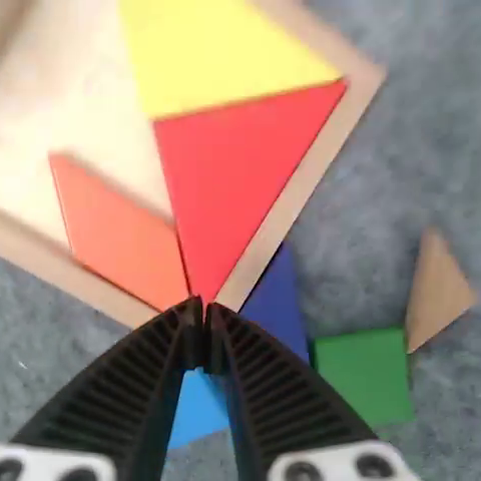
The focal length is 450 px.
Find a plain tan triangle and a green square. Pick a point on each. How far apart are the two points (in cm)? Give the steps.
Plain tan triangle: at (436, 291), depth ≈ 16.9 cm
Green square: at (364, 373), depth ≈ 17.0 cm
Difference across the image ≈ 4.1 cm
Depth difference = 17.0 − 16.9 = 0.1 cm
Straight-line distance = √(difference across the image² + depth difference²) = √(4.1² + 0.1²) = 4.1 cm
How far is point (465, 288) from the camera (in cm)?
17.2
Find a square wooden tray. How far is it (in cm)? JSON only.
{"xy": [301, 191], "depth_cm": 15.8}
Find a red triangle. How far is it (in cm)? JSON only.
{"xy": [228, 170], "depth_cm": 15.2}
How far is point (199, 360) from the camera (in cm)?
11.8
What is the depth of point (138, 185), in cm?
15.5
